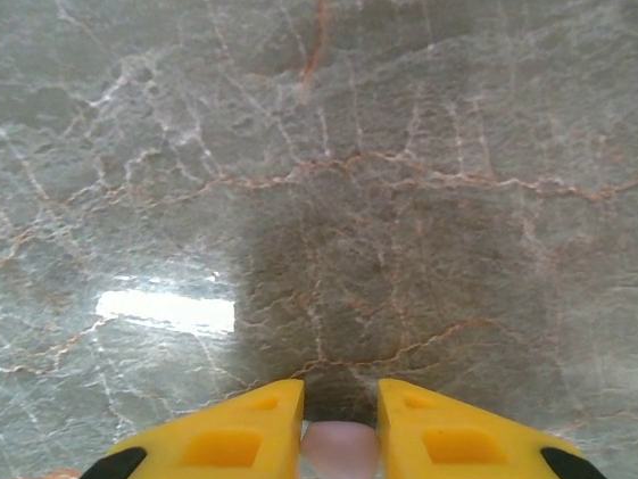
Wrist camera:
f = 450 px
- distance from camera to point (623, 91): 68 mm
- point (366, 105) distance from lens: 73 mm
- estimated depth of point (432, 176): 76 mm
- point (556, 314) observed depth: 82 mm
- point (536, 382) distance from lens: 88 mm
